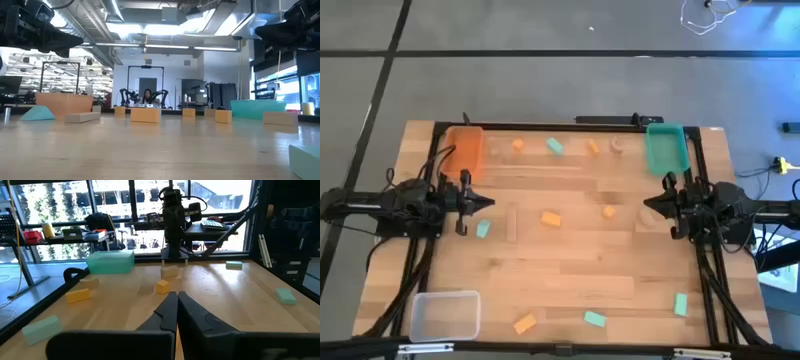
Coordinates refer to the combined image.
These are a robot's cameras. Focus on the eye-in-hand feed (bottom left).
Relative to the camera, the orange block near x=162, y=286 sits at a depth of 48.0 centimeters.
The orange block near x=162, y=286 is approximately 4.3 centimeters in width.
